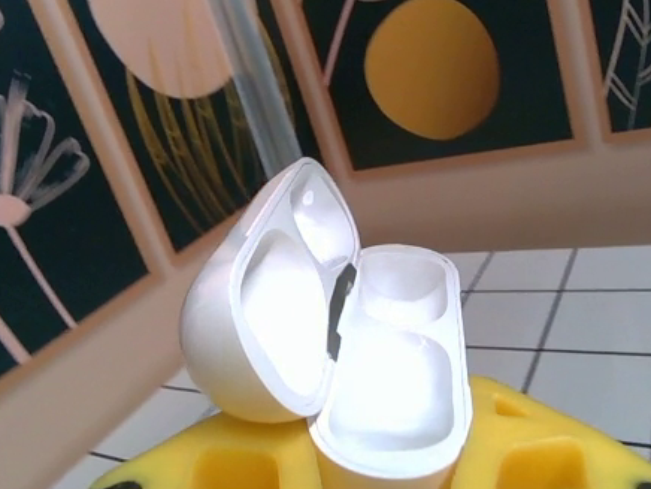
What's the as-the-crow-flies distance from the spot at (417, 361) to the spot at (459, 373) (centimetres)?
About 0.6 centimetres apart.
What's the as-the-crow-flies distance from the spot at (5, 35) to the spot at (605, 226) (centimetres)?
About 68.3 centimetres apart.
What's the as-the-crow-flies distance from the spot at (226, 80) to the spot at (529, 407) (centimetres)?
About 79.4 centimetres apart.
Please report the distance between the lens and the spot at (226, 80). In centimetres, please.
Close to 81.4 centimetres.
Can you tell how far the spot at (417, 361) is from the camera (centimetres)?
Around 8.2 centimetres.
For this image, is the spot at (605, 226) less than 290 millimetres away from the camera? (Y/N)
N
